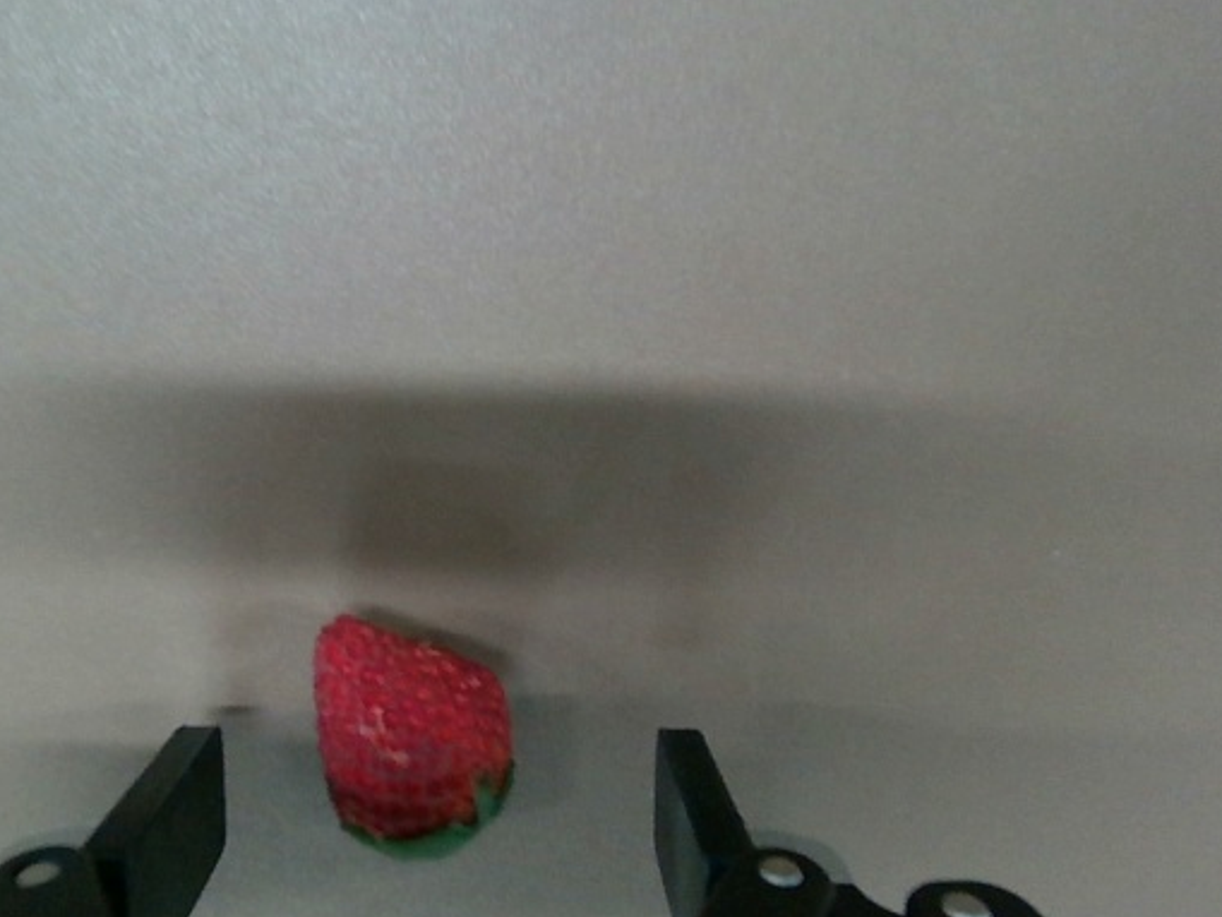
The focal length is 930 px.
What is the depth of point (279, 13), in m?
0.140
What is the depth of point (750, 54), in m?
0.147
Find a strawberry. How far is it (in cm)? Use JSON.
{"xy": [414, 728], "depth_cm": 13.6}
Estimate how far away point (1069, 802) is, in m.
0.176
